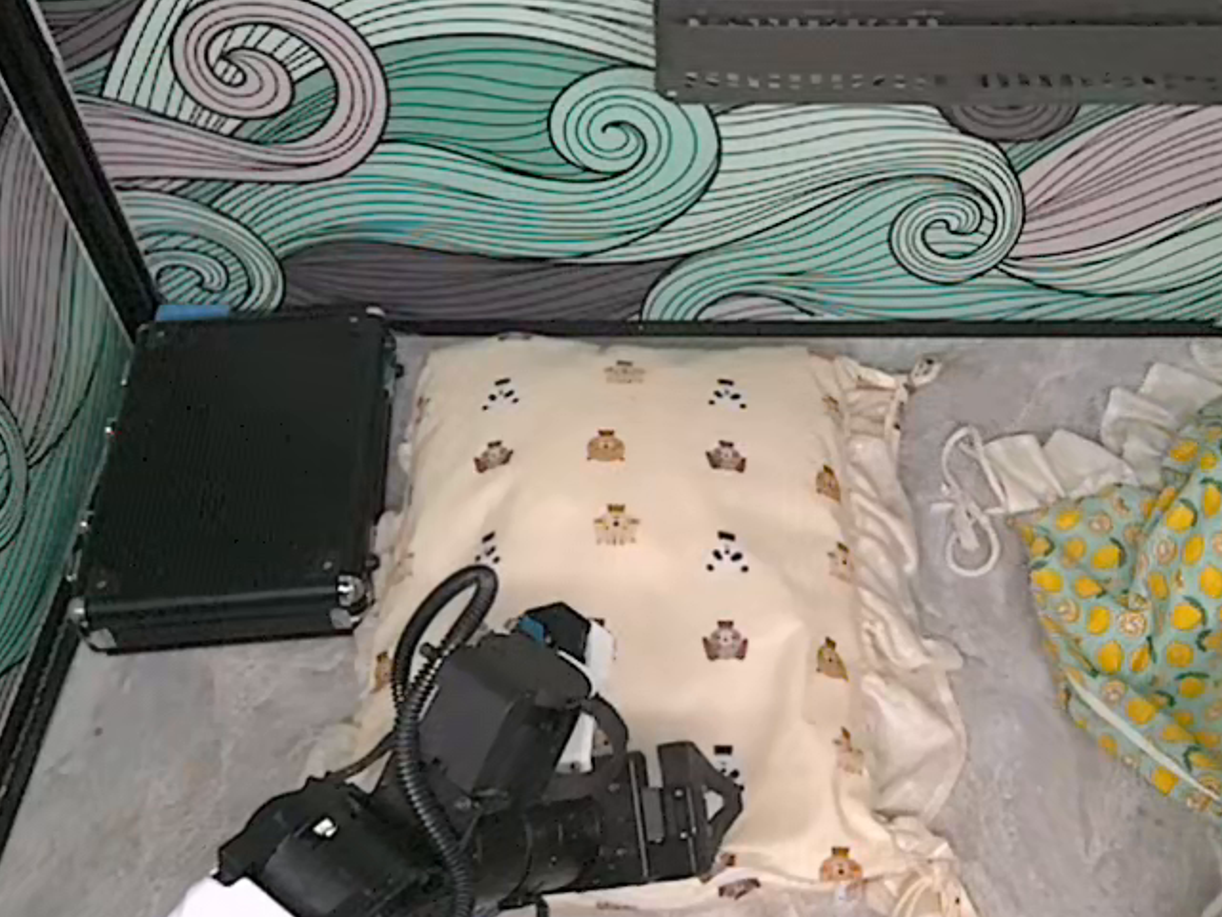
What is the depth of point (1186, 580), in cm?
100.4
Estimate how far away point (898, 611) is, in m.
1.011
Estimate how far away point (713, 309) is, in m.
1.271
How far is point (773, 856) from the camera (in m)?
0.859
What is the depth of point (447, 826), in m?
0.592
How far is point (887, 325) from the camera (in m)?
1.271
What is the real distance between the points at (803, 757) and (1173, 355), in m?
0.551
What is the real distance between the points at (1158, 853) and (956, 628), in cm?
21.4
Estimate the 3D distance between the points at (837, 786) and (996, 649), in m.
0.210
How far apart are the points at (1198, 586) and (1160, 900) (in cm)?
22.6
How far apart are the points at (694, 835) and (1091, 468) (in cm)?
52.4
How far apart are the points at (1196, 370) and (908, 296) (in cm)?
25.8
